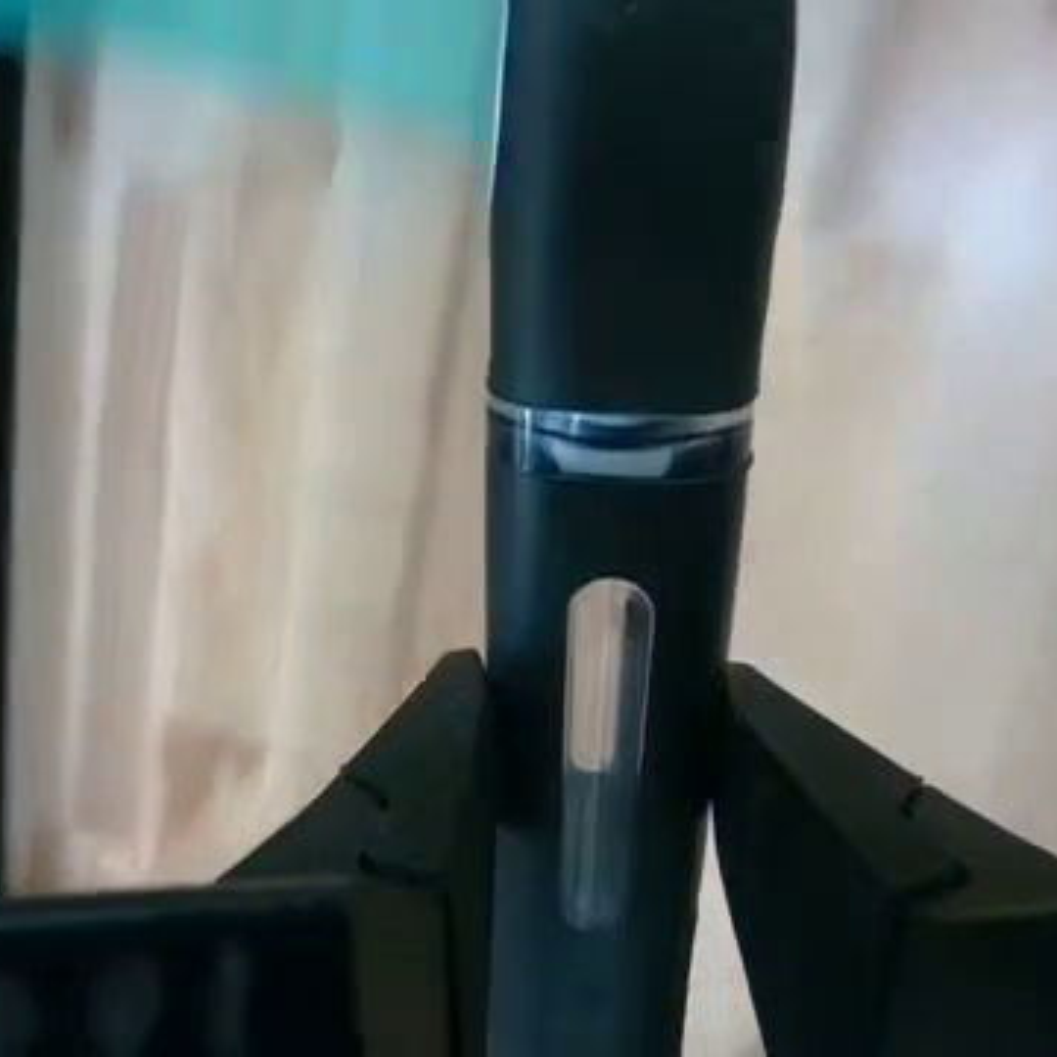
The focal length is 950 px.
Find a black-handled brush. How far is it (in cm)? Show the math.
Pixel: (615, 588)
Edges: (489, 516), (737, 535)
Span in the image = √((737 − 489)² + (535 − 516)²) = 249 px
Physical span ≈ 2.3 cm
Distance from the camera = focal length × physical span / span in the image = 950 × 2.3 / 249 = 8.8 cm
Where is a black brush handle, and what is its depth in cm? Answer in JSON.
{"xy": [615, 529], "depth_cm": 8.3}
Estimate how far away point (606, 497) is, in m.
0.082
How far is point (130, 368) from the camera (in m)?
0.316
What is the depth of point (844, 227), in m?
0.270
